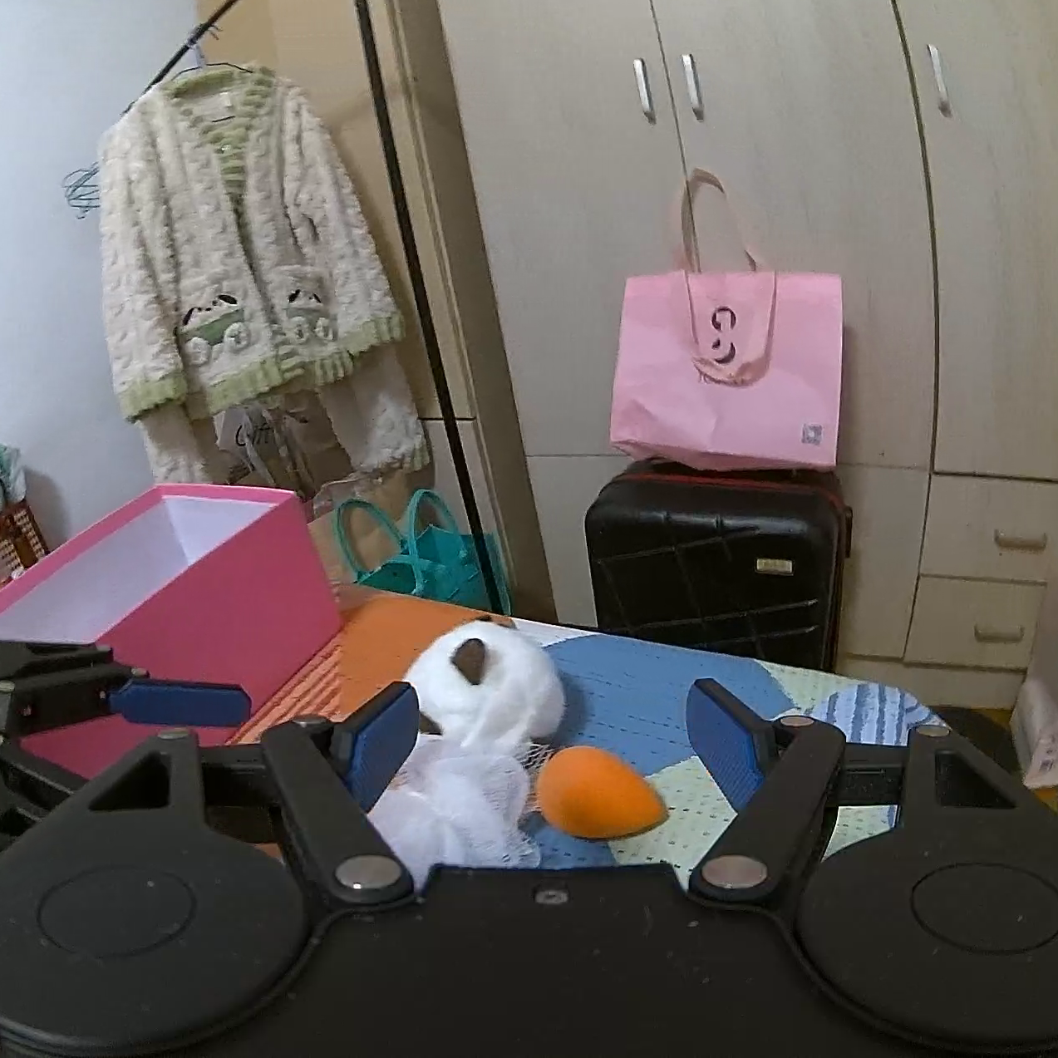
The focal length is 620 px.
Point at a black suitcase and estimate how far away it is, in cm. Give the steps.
Pixel: (701, 560)
Edges: (586, 541), (842, 573)
Size in pixels = √((842 - 586)² + (573 - 541)²) = 258 px
Actual size ≈ 35.5 cm
Distance = focal length × actual size / size in pixels = 620 × 35.5 / 258 = 85.3 cm
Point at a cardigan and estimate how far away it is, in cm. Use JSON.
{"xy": [243, 275], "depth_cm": 88.0}
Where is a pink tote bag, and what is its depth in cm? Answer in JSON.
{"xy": [728, 366], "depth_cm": 75.8}
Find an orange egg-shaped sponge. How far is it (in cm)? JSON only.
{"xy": [590, 793], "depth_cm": 23.8}
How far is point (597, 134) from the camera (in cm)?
75.8
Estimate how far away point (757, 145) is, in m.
0.678
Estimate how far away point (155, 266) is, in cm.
76.7
